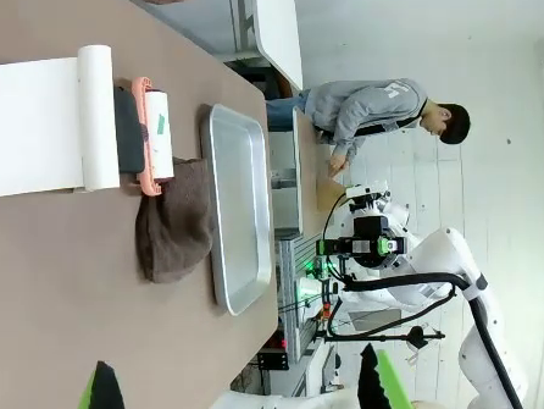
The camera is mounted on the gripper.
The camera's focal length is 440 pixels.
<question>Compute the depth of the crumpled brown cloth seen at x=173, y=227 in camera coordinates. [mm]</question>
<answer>545 millimeters</answer>
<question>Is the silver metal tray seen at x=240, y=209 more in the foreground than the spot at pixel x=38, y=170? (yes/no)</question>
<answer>no</answer>
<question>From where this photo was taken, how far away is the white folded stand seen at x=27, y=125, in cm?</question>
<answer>29.5 centimeters</answer>
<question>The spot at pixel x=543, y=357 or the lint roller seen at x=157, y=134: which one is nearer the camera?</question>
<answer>the lint roller seen at x=157, y=134</answer>
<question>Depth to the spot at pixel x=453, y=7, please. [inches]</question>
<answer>116.8 inches</answer>
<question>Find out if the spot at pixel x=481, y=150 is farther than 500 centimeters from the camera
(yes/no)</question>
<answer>no</answer>
